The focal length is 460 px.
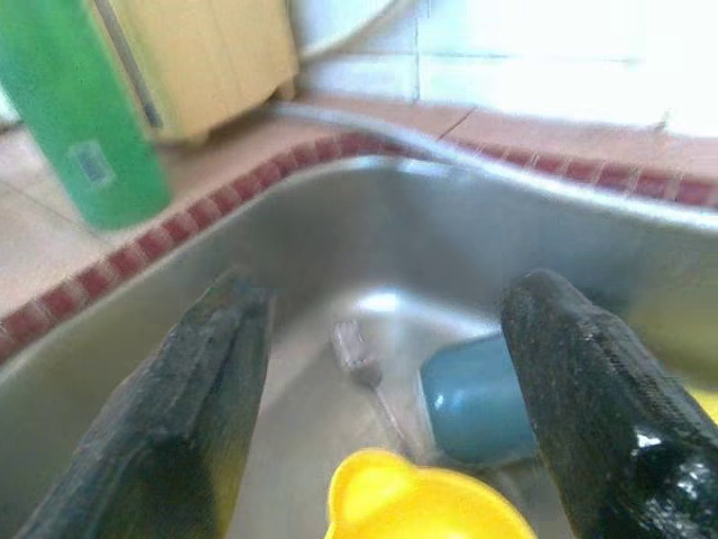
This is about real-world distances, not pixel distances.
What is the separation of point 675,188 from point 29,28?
0.329 m

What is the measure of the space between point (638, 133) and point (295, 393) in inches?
11.69

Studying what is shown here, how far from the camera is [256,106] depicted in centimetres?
38.9

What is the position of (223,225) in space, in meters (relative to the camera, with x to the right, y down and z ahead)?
(-0.088, -0.025, 0.300)

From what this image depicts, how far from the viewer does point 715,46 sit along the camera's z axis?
0.811ft

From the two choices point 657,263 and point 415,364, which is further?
point 415,364

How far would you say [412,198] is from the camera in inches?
12.88

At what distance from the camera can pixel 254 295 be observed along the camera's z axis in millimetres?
86

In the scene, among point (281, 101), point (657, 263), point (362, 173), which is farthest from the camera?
point (281, 101)

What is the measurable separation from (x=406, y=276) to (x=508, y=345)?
0.886 ft

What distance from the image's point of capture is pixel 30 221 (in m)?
0.315

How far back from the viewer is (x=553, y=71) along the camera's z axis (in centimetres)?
30.4

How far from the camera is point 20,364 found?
22.2 centimetres

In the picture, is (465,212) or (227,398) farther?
(465,212)

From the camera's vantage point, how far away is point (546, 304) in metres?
0.081

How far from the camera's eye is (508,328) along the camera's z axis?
0.100m

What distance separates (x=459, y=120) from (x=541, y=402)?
11.42 inches

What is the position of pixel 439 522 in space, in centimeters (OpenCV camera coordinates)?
(4.2, 13.2, 22.9)

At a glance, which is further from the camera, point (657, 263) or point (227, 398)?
point (657, 263)

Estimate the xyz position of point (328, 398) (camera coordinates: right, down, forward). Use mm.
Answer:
(-22, 103, 347)

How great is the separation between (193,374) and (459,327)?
31.7 cm

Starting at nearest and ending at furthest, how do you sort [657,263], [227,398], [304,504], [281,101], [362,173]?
[227,398], [657,263], [304,504], [362,173], [281,101]

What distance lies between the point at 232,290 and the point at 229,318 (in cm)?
1.2
